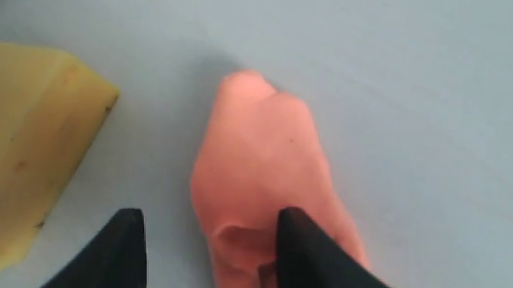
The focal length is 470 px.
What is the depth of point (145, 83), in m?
0.166
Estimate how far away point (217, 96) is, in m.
0.142
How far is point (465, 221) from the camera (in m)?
0.126
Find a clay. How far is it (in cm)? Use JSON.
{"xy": [261, 163], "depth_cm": 13.3}
